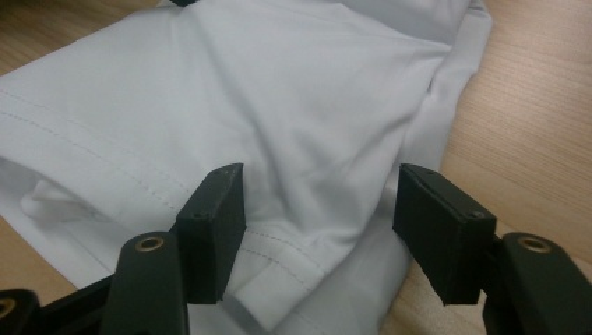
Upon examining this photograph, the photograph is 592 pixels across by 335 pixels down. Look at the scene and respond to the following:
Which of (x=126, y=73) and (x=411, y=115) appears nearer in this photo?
(x=411, y=115)

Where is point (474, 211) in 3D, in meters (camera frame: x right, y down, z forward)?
(0.039, 0.010, 0.066)

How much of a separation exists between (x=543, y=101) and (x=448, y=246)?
0.373 feet

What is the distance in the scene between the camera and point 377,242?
9.0 cm

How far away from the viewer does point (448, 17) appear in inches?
5.55

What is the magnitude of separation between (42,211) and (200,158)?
0.171 ft

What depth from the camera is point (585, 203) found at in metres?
0.110

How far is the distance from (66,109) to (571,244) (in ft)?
0.630

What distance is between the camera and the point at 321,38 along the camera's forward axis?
0.141m

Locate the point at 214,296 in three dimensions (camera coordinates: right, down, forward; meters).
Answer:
(-0.019, 0.030, 0.069)

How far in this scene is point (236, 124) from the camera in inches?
4.47

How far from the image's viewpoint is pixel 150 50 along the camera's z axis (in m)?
0.148

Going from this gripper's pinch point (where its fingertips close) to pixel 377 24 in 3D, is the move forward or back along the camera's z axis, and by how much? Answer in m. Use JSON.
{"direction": "forward", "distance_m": 0.037}

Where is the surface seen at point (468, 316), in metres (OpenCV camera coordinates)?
(0.053, 0.046, 0.092)

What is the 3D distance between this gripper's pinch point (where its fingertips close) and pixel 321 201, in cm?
1.8

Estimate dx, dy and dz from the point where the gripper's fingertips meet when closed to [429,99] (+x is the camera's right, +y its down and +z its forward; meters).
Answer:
(0.045, -0.034, 0.009)

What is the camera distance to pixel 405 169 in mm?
88

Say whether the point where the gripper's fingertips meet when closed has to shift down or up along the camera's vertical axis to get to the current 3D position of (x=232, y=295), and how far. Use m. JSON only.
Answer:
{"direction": "down", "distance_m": 0.028}

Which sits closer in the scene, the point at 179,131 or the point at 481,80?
the point at 179,131

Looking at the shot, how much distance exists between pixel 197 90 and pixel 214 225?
79 mm

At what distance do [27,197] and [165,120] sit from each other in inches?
1.98

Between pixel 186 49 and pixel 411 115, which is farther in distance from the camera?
pixel 186 49

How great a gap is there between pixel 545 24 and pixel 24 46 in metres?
0.286

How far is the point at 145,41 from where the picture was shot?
0.153 meters

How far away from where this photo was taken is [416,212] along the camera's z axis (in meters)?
0.081

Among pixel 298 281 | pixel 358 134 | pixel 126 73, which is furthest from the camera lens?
pixel 126 73

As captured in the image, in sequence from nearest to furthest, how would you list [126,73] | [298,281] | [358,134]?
[298,281], [358,134], [126,73]
